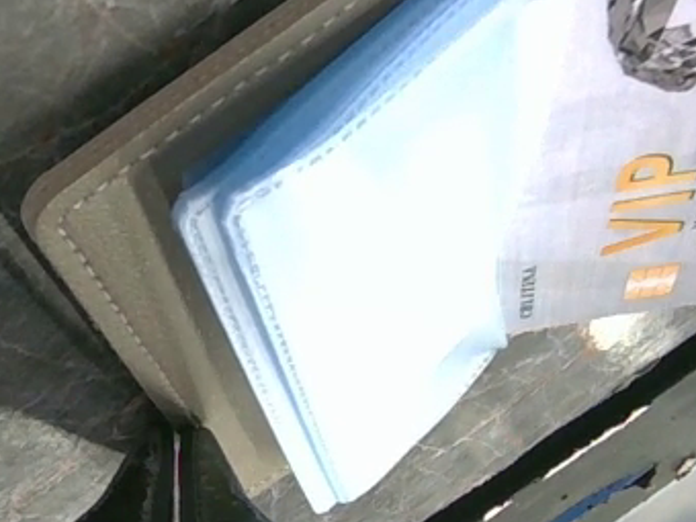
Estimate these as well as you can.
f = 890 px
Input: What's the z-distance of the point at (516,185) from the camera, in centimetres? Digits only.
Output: 13.4
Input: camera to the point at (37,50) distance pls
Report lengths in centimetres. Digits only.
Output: 8.4
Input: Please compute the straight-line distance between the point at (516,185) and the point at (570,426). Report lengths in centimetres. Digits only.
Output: 17.6
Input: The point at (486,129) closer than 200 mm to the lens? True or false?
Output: true
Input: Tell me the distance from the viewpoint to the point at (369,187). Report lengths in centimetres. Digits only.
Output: 11.1
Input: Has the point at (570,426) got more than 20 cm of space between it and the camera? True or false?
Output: true
